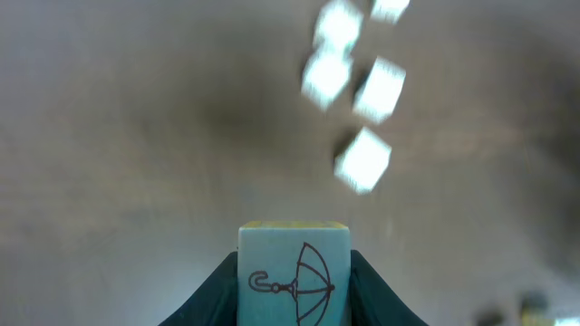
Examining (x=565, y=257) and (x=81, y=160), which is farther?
(x=565, y=257)

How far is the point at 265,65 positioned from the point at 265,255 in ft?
0.75

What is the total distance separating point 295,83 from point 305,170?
83 millimetres

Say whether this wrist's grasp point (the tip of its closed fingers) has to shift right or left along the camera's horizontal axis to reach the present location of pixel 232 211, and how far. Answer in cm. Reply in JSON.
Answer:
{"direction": "left", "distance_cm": 4.9}

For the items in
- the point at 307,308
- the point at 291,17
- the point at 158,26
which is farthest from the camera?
the point at 291,17

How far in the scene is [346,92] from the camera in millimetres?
282

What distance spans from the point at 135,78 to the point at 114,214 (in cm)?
11.6

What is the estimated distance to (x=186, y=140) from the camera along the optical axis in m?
0.25

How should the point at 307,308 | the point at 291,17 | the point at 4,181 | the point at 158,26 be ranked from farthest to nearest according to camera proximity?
the point at 291,17, the point at 158,26, the point at 4,181, the point at 307,308

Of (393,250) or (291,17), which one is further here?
(291,17)

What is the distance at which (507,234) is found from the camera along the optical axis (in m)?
0.28

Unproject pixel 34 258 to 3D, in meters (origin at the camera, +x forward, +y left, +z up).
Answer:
(0.216, 0.191, -0.070)

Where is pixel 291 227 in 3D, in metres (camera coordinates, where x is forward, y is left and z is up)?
(0.078, 0.000, -0.017)

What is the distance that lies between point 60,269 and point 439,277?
30.9 centimetres

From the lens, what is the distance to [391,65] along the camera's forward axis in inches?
11.65

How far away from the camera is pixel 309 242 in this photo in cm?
7.8

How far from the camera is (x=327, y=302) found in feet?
0.25

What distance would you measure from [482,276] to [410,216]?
0.285 feet

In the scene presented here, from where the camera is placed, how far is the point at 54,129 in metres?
0.23

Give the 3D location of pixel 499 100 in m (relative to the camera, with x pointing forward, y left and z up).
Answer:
(0.309, -0.220, 0.067)

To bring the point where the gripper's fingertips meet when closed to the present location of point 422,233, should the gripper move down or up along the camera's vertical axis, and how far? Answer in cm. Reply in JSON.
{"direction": "down", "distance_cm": 3.0}

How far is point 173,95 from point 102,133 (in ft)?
0.21

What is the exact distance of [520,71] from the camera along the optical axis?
32.1cm

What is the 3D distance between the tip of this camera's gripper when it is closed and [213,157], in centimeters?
17.3

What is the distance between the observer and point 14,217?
0.22 meters

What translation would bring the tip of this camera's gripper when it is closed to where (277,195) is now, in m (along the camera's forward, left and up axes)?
(0.157, 0.011, 0.007)

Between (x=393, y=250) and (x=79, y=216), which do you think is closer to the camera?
(x=79, y=216)
